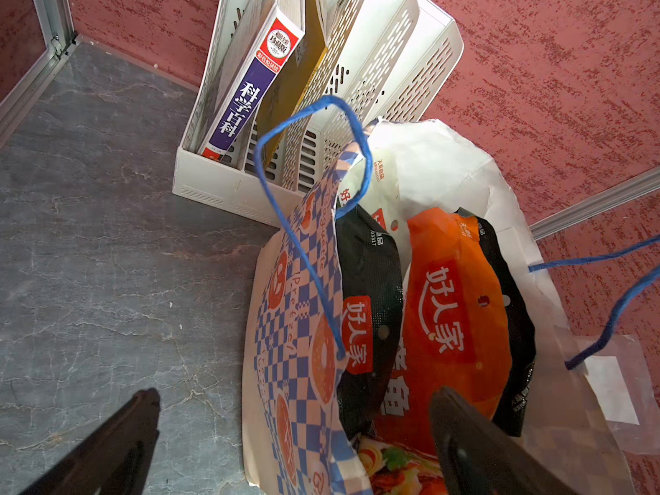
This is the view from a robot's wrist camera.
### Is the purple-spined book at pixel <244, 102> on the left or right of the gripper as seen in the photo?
Left

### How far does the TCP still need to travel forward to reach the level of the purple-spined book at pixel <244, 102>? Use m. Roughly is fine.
0.30 metres

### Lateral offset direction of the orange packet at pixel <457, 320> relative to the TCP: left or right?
Right

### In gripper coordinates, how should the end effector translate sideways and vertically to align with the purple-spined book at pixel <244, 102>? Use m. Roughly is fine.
Left: 0.06 metres / up: 0.08 metres

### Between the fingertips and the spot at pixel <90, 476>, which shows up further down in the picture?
The spot at pixel <90, 476>

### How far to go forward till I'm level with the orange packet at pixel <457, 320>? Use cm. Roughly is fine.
11 centimetres

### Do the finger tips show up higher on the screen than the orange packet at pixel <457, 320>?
No

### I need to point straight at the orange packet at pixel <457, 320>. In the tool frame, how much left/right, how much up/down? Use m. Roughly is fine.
Right: 0.13 metres / down: 0.06 metres

